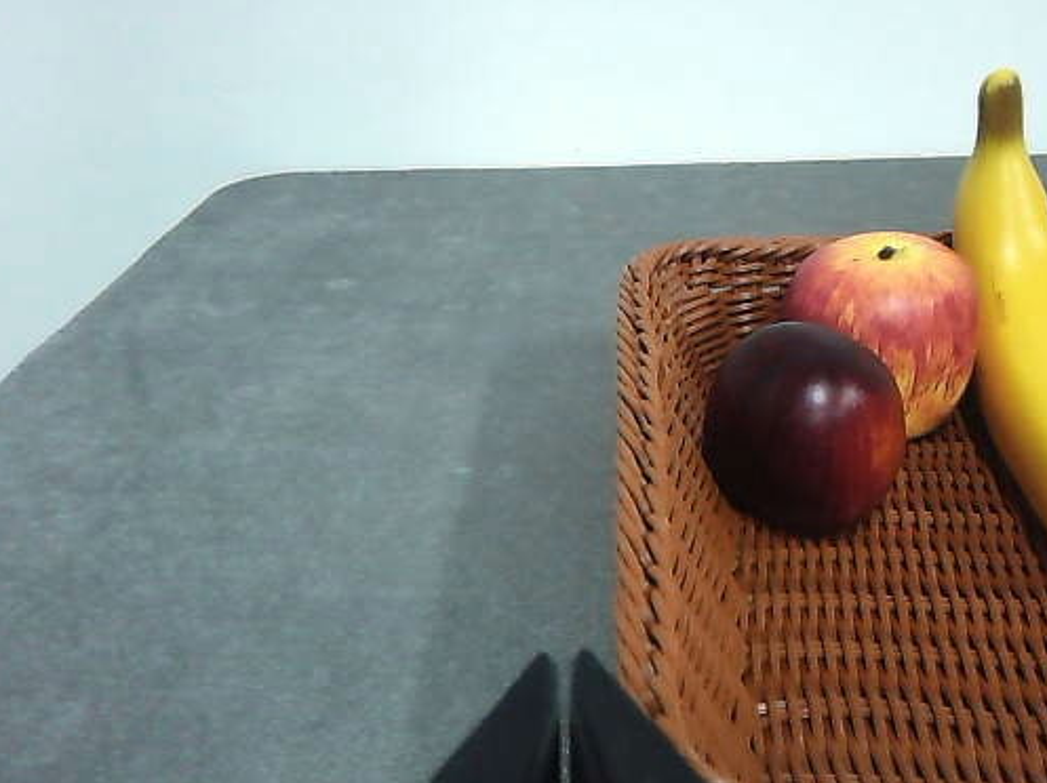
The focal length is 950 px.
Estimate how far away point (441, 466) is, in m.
0.373
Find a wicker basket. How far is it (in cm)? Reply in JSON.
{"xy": [978, 744], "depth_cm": 24.3}
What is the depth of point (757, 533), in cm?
31.3
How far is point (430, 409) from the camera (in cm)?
40.9
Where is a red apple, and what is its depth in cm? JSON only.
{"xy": [890, 287], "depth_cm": 32.4}
